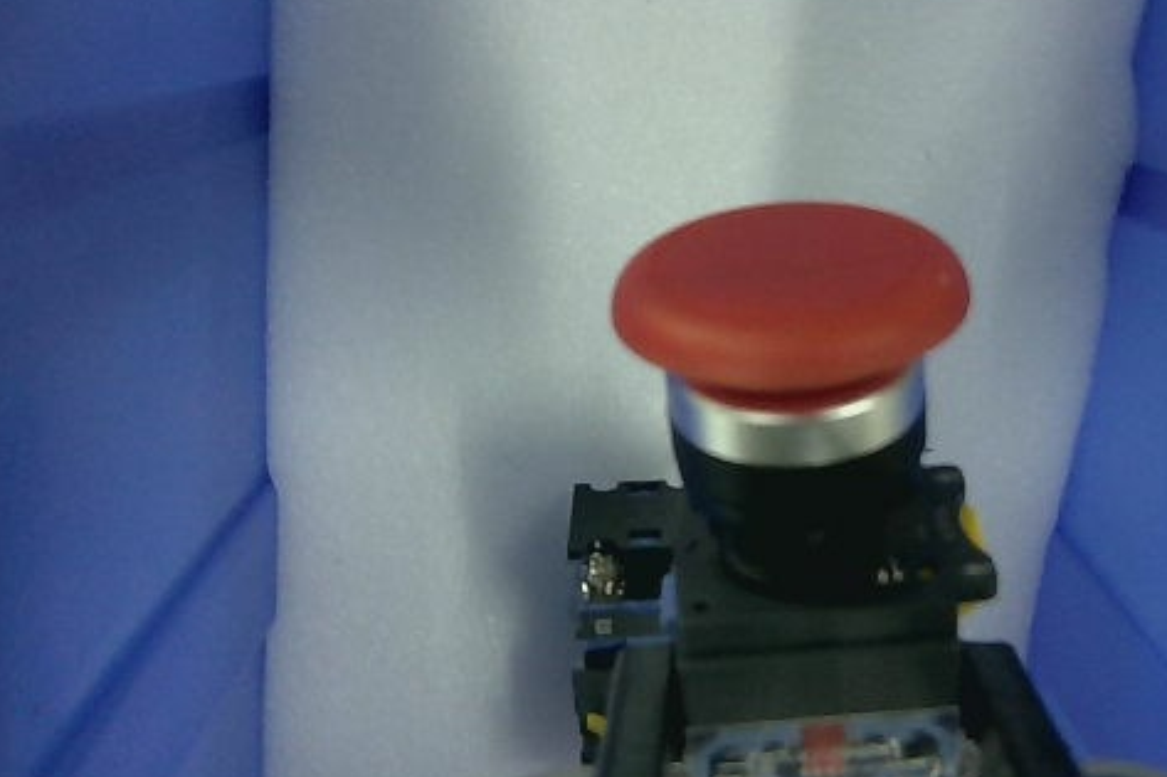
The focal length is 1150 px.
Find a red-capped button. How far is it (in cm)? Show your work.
Position in the image: (788, 324)
Edges: (613, 308), (968, 308)
Span in the image = 968 - 613 = 355 px
True span: about 4.5 cm
Depth = focal length * true span / span in the image = 1150 * 4.5 / 355 = 14.6 cm
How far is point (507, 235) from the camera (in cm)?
23.3
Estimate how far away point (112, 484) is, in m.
0.169
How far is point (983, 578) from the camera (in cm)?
15.1
